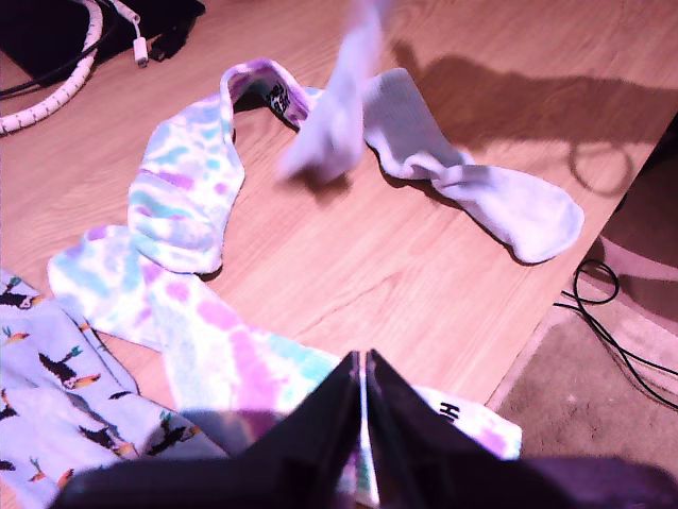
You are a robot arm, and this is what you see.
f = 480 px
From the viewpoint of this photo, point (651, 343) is 114.0 centimeters away.
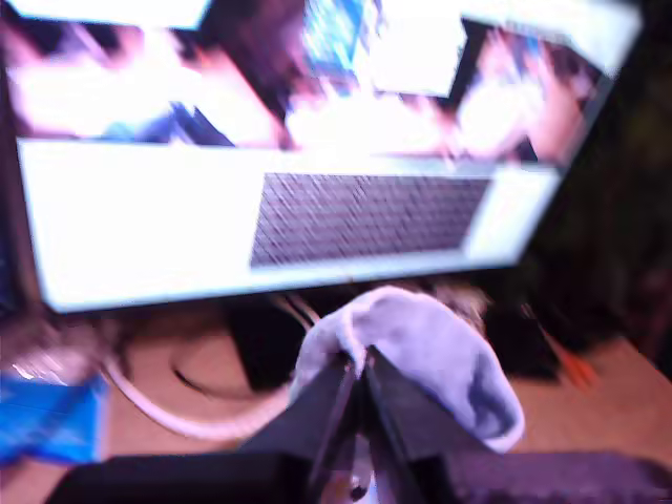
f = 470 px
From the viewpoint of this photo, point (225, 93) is 33.0 centimeters away.
